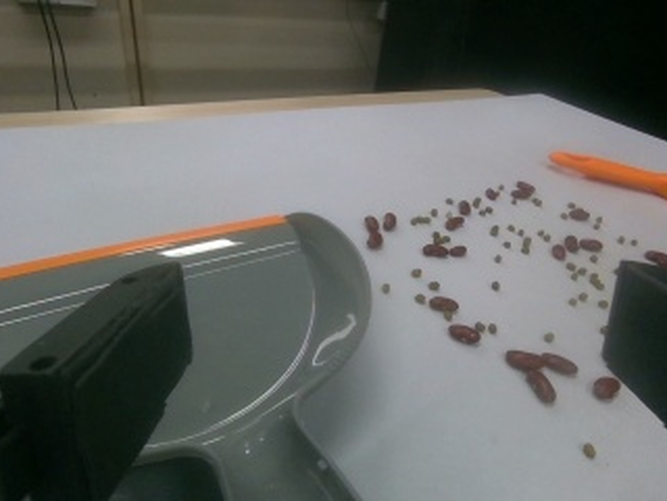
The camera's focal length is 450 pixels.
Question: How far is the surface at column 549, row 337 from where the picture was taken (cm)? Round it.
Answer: Roughly 22 centimeters

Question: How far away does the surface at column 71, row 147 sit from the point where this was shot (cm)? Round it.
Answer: Roughly 33 centimeters

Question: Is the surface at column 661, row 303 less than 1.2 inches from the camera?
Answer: No

